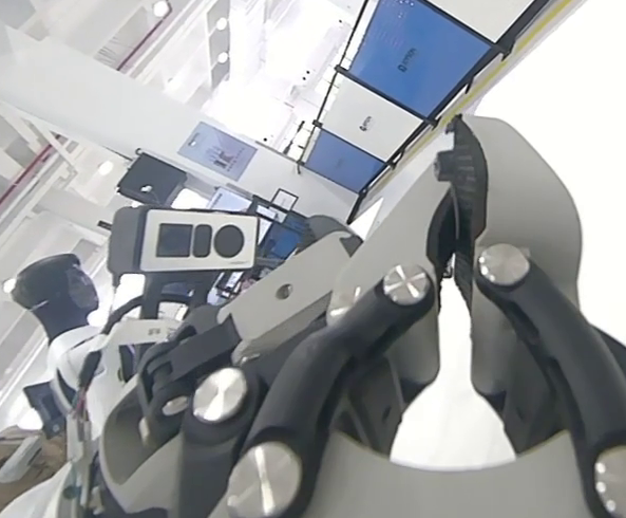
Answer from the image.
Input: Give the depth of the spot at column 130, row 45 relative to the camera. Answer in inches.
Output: 272.8
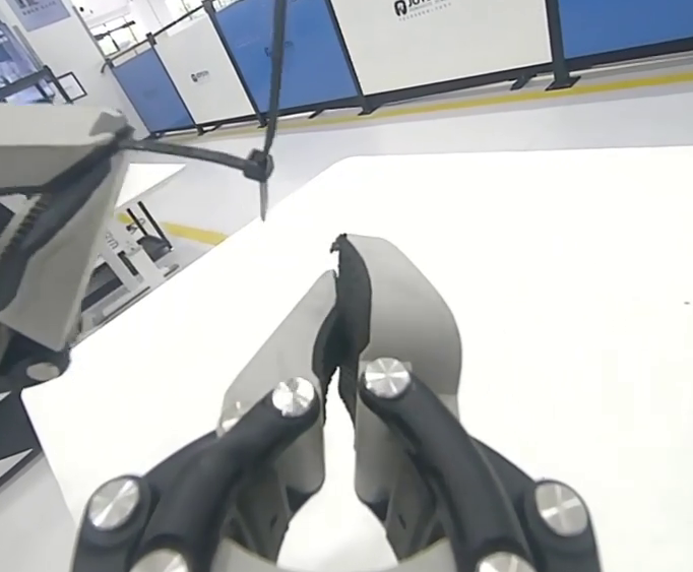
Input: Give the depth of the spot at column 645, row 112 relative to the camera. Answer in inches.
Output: 68.7
